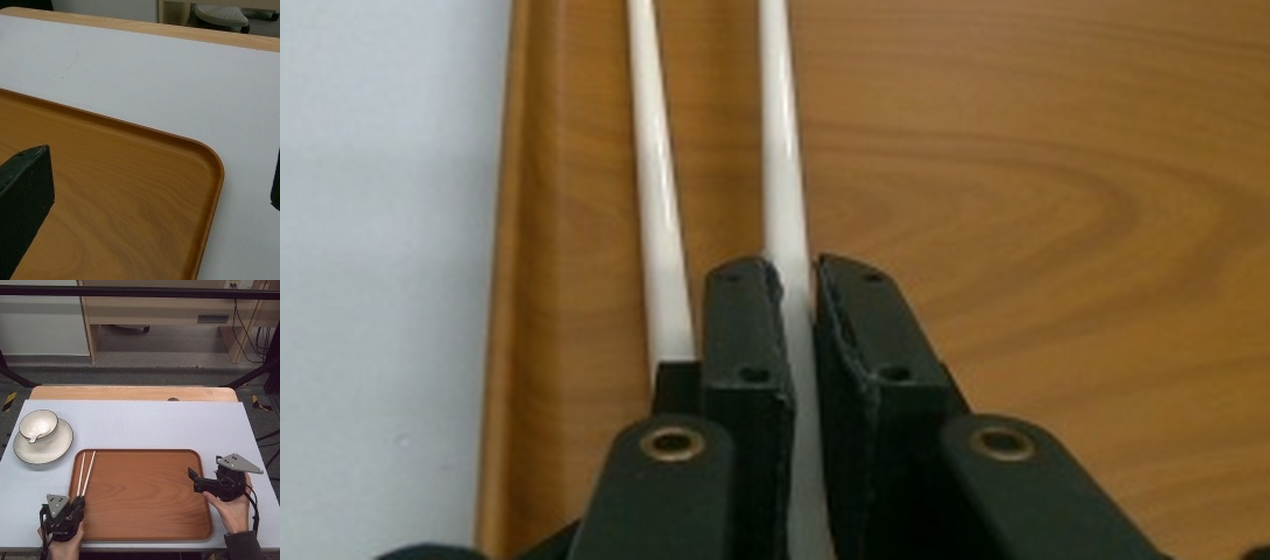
1. From where the camera is, is the tray located at (1114, 208) the more distant one compared to the point at (642, 115)? (yes/no)
yes
2. Which is closer: the point at (657, 208), the point at (282, 444)?
the point at (282, 444)
3. How far is the tray located at (1114, 208) from the point at (1078, 9)? A rough figure will do.
roughly 3 inches
